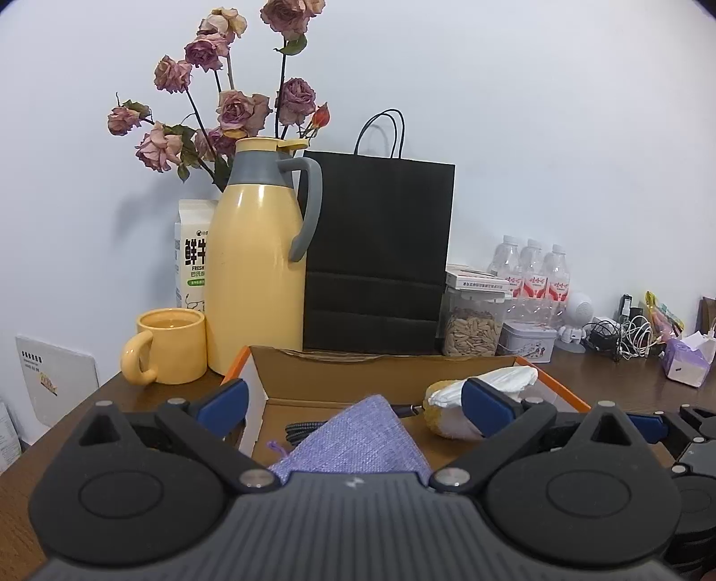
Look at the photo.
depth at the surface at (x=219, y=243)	38.4cm
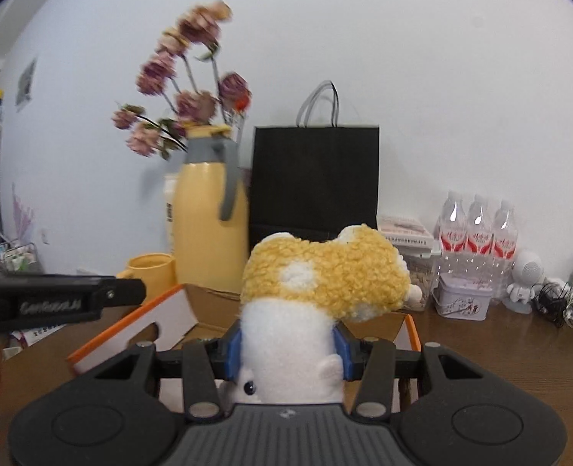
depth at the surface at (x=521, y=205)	47.4cm
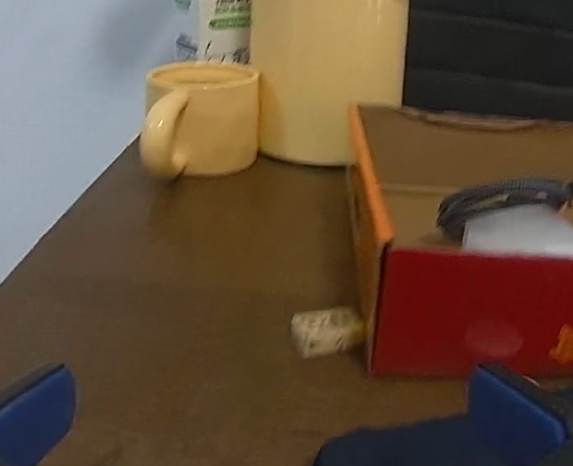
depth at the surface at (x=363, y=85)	50.8cm
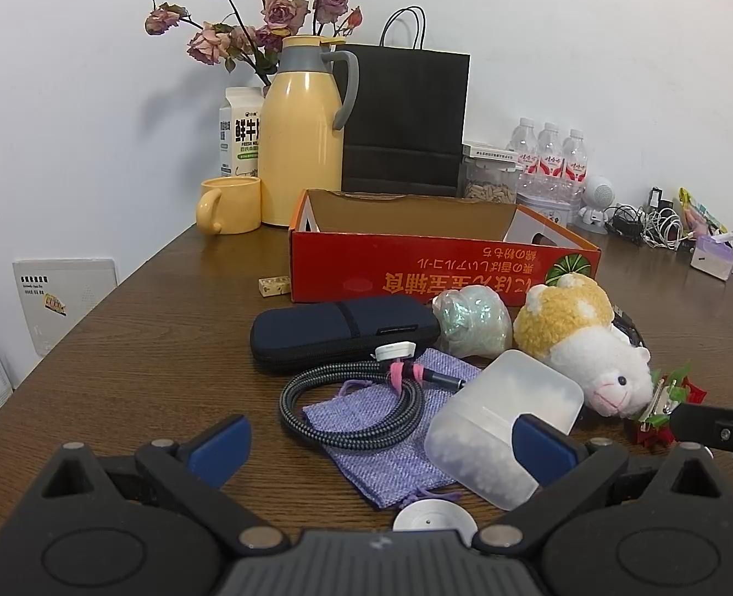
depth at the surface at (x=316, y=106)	57.4cm
